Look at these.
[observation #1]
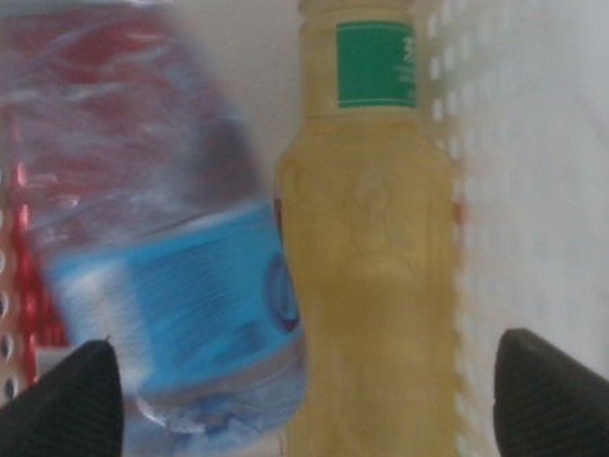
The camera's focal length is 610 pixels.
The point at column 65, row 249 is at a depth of 18.1 centimeters.
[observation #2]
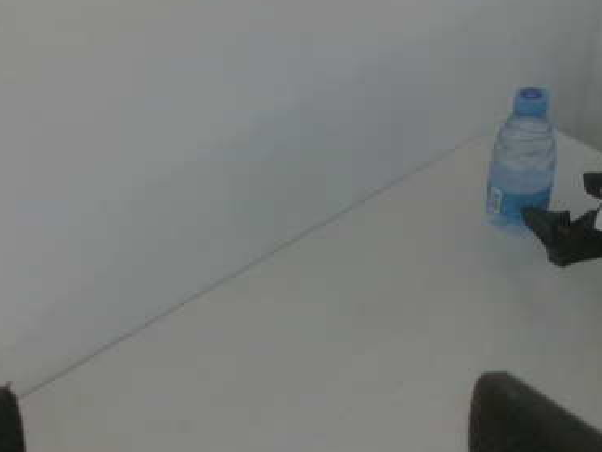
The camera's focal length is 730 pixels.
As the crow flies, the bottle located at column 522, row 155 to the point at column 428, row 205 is 14.1 centimeters.
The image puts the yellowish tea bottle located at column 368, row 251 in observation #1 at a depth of 20.8 centimeters.
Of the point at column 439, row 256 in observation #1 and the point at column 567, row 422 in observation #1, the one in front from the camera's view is the point at column 567, row 422 in observation #1.
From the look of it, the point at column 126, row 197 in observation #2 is 68.2 centimeters from the camera.
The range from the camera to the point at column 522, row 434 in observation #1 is 10.7 centimeters.
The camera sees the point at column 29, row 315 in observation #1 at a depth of 24.3 centimeters.
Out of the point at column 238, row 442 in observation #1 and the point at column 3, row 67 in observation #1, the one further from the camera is the point at column 3, row 67 in observation #1.
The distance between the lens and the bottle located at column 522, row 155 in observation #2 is 77.4 centimeters.
